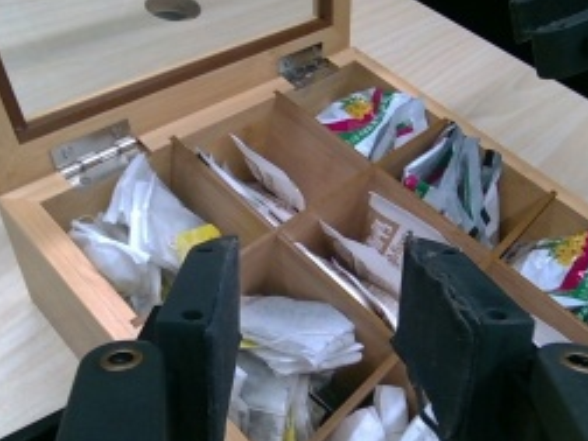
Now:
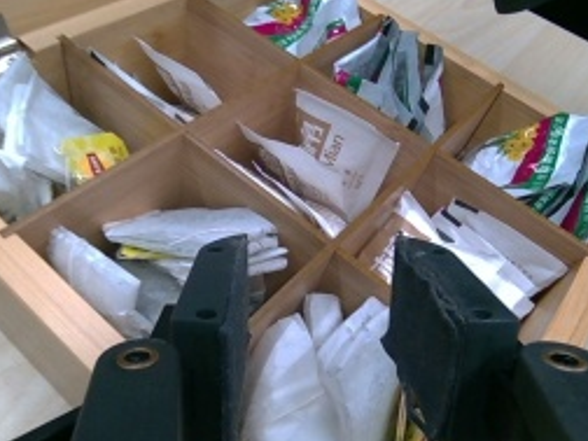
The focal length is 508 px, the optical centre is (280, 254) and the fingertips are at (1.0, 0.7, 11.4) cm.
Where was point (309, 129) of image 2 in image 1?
[379, 226]
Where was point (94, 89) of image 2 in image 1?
[197, 184]
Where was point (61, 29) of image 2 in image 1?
[173, 130]
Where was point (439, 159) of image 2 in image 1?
[497, 266]
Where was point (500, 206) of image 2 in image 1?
[548, 311]
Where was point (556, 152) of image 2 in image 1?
out of view
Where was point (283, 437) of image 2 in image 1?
out of view
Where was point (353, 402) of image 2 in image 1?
out of view
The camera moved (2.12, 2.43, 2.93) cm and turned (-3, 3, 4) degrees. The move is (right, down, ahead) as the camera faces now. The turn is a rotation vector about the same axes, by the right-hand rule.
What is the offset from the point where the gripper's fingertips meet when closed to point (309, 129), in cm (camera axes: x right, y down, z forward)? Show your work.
Match in image 1: (379, 226)
Lens distortion: small
With the camera's turn undone = (379, 226) rotated by (3, -3, -4) degrees = (349, 194)
Disparity in y = 194 − 129 = 65 px
Pixels from centre = 194 − 254 = -60 px
Depth = (focal length × move down − pixels from centre × move ahead) / disparity = (508 × 2.43 − (-60) × 2.93) / 65 = (1234.44 − (-175.8)) / 65 = 1410.24 / 65 = 21.7 cm
Right of the camera = (x − centre x) × depth / focal length = (309 − 280) × 21.7 / 508 = 1.2 cm
Down from the camera = (y − centre y) × depth / focal length = (129 − 254) × 21.7 / 508 = -5.3 cm
Offset = (right, down, depth) − fingertips = (1.2, -5.3, 21.7) − (1.0, 0.7, 11.4) = (0.2, -6.0, 10.3) cm
If I closed now, would that point be between the fingertips? no
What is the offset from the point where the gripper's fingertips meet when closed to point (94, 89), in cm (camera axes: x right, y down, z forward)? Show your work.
Match in image 1: (197, 184)
Lens distortion: small
With the camera's turn undone = (197, 184) rotated by (3, -3, -4) degrees = (163, 163)
Disparity in y = 163 − 89 = 74 px
Pixels from centre = 163 − 254 = -91 px
Depth = (focal length × move down − pixels from centre × move ahead) / disparity = (508 × 2.43 − (-91) × 2.93) / 74 = (1234.44 − (-266.63)) / 74 = 1501.07 / 74 = 20.3 cm
Right of the camera = (x − centre x) × depth / focal length = (94 − 280) × 20.3 / 508 = -7.4 cm
Down from the camera = (y − centre y) × depth / focal length = (89 − 254) × 20.3 / 508 = -6.6 cm
Offset = (right, down, depth) − fingertips = (-7.4, -6.6, 20.3) − (1.0, 0.7, 11.4) = (-8.4, -7.3, 8.9) cm
If I closed now, would that point be between the fingertips? no
